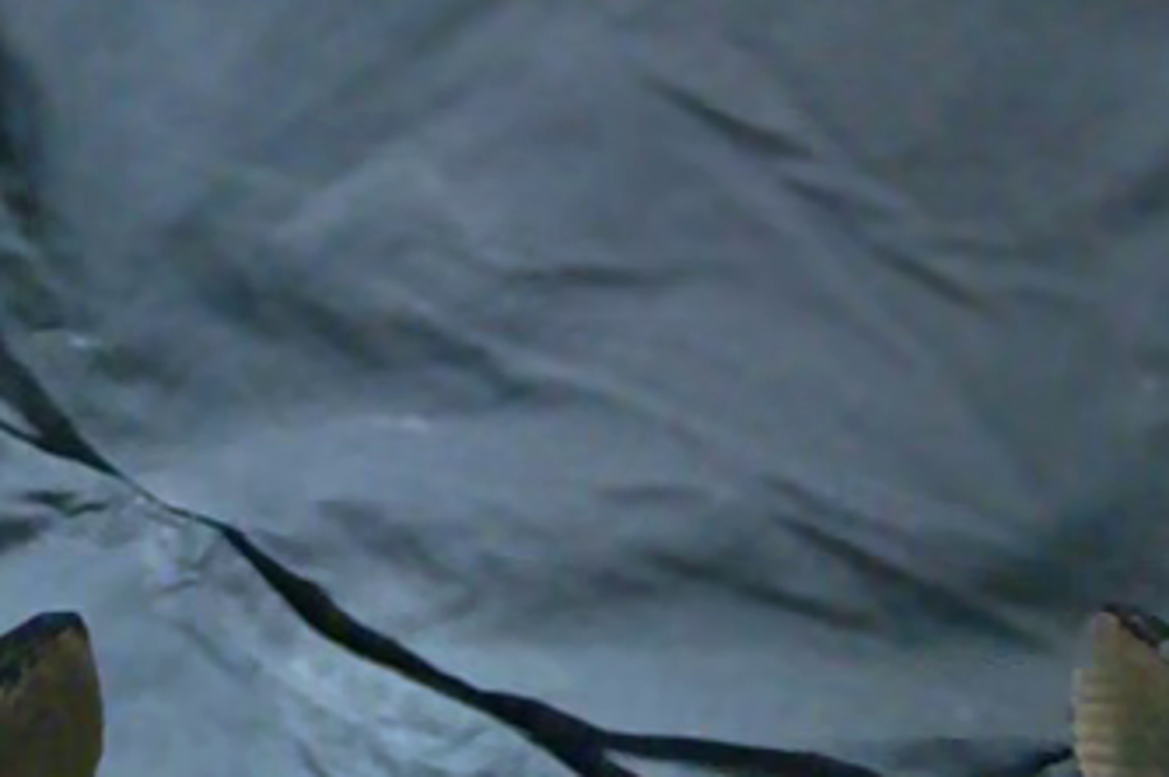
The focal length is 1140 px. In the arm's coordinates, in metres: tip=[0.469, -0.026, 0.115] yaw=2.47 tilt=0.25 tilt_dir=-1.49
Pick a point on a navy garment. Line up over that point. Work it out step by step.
Navy garment: pixel (652, 187)
Spot straight below the gripper: (697, 314)
Error right in the image ≈ -0.009 m
Error up in the image ≈ 0.025 m
Image right, in the arm's axes = (cos(yaw), sin(yaw)) = (cos(2.47), sin(2.47)) = (-0.783, 0.622)
Image up, in the arm's axes = (-sin(yaw), cos(yaw)) = (-0.622, -0.783)
Move = error right × image right + error up × image up = -0.009 × (-0.783, 0.622) + 0.025 × (-0.622, -0.783) = (-0.009, -0.025) m
Target = tip + move = (0.469, -0.026) + (-0.009, -0.025) = (0.460, -0.051) m
Length of the move = √((-0.009)² + (-0.025)²) = 0.027 m
Lined up before moving (within 0.02 m)? 0.027 ≥ 0.02, so no
